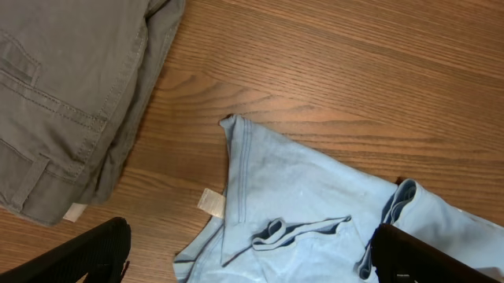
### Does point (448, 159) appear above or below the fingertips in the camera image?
above

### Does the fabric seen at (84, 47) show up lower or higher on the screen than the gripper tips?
higher

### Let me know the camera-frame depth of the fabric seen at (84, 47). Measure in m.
0.196 metres

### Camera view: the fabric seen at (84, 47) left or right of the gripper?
left

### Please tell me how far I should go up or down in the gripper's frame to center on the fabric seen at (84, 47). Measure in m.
up by 0.052 metres

